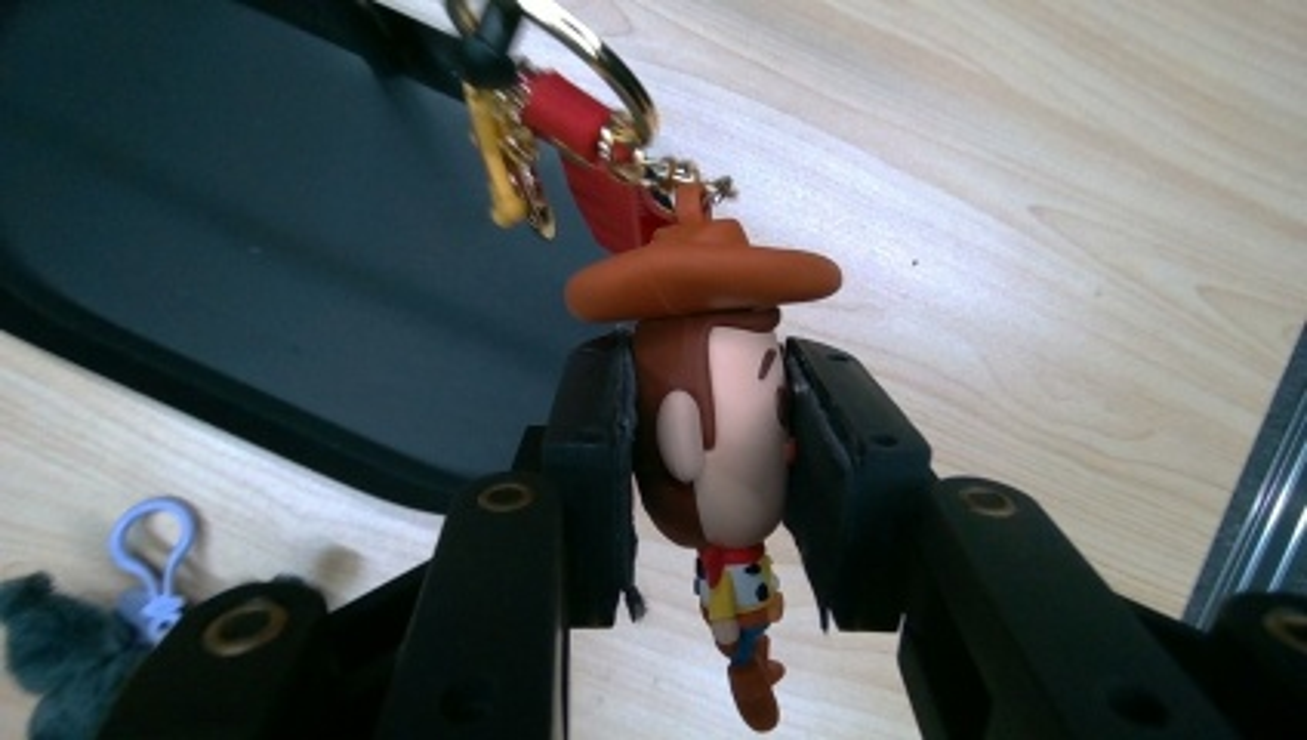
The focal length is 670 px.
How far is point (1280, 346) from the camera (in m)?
0.269
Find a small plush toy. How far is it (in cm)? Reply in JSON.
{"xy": [75, 645], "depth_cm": 22.0}
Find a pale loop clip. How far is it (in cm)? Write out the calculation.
Position in the image: (152, 605)
Edge pixels: (136, 628), (159, 497)
Size in pixels = sqrt((159 - 136)^2 + (628 - 497)^2) = 133 px
Physical size ≈ 4.6 cm
Distance = focal length * physical size / size in pixels = 670 * 4.6 / 133 = 23.2 cm
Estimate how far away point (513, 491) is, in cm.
7.7
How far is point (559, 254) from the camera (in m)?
0.256
